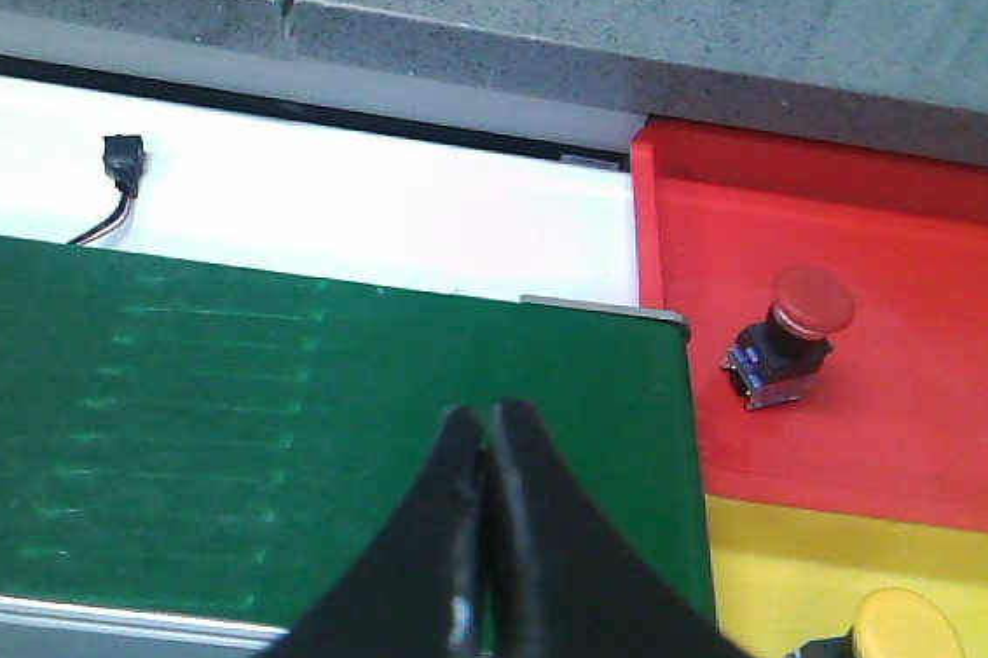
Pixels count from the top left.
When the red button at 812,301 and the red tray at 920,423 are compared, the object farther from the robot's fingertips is the red tray.
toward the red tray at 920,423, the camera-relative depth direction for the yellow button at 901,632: farther
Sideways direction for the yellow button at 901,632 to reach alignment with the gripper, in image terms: left.
